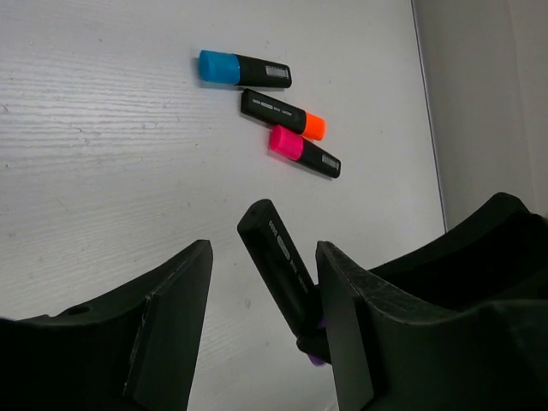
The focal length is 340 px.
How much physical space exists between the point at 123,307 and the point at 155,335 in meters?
0.011

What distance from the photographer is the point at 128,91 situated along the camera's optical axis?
0.798 feet

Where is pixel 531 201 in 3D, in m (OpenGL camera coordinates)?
(0.452, 0.015, -0.587)

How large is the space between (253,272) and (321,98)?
0.730 ft

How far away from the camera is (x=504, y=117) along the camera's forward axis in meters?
0.590

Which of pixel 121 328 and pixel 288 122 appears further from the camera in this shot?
pixel 288 122

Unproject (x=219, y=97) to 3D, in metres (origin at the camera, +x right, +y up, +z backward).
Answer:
(-0.051, 0.101, -0.298)

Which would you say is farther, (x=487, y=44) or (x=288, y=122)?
(x=487, y=44)

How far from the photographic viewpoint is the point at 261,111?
0.316 meters

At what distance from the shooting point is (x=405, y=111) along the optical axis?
548 mm

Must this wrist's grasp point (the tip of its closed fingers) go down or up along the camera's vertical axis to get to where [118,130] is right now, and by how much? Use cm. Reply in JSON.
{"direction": "up", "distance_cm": 7.3}

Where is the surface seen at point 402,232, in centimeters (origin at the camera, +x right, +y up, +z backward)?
(19.5, -3.4, -51.4)

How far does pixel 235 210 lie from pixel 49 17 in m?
0.187

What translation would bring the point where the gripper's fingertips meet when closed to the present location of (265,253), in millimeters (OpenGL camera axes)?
(1, -4, -3)

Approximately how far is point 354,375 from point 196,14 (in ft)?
1.014

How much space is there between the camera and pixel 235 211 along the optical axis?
30.2cm

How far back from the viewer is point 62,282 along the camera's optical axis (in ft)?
0.681

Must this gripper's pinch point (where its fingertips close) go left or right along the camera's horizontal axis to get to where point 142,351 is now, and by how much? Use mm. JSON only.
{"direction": "left", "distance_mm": 24}

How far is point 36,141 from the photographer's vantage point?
0.203 metres

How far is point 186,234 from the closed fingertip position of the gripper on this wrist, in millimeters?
135

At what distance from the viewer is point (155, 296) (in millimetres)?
85

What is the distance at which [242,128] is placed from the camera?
1.030 feet

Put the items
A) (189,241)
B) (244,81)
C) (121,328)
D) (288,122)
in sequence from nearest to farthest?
(121,328) < (189,241) < (244,81) < (288,122)

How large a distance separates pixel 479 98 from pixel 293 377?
587 millimetres

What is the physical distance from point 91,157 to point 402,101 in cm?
48.0

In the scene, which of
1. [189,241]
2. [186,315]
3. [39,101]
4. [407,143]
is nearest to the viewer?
[186,315]

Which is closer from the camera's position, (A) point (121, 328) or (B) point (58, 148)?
(A) point (121, 328)
